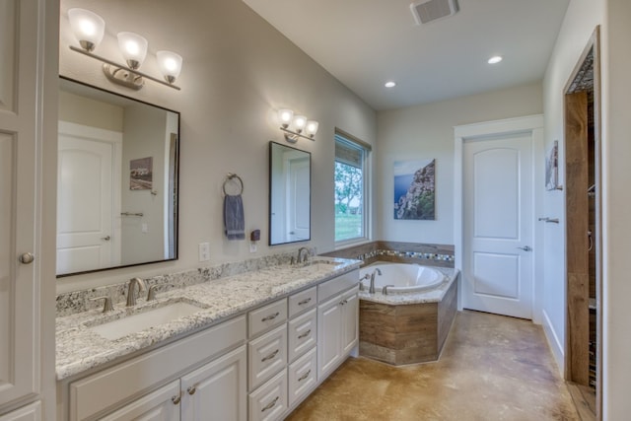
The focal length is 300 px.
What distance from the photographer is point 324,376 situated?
2203 mm

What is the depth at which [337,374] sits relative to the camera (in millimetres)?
2439

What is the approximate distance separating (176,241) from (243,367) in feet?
2.55

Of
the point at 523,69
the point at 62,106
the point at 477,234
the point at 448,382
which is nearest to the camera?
the point at 62,106

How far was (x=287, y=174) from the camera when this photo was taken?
8.62ft

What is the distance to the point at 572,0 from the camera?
81.4 inches

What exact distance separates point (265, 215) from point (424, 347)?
1.77 m

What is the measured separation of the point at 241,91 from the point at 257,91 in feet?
0.59

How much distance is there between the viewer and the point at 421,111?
4168 mm

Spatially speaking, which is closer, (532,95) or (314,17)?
(314,17)

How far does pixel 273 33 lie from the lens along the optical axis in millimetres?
2459

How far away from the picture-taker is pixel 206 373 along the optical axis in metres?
1.30

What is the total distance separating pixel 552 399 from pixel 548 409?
145 millimetres

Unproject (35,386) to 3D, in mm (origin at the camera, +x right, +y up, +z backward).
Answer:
(-712, -450, -775)

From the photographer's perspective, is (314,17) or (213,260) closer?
(213,260)

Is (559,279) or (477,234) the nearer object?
(559,279)

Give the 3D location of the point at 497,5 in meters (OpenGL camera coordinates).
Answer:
(1.29, 1.46, -2.16)

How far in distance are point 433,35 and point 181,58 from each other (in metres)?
2.02

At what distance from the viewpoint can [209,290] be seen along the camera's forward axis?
67.1 inches

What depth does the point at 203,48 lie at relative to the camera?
6.22 feet

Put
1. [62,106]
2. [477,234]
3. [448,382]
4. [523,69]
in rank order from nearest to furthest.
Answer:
[62,106] < [448,382] < [523,69] < [477,234]

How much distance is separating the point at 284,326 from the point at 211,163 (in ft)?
3.64

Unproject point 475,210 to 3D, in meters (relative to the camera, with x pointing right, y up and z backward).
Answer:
(2.05, 0.00, -3.88)
